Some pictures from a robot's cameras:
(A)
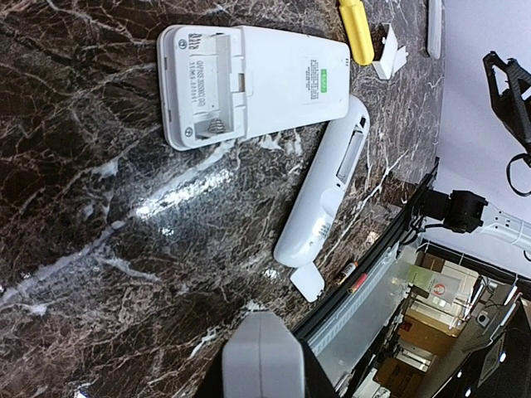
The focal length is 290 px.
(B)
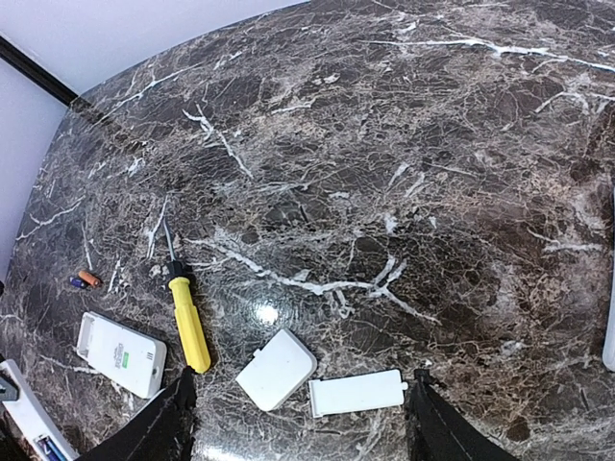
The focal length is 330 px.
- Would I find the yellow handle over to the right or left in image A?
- right
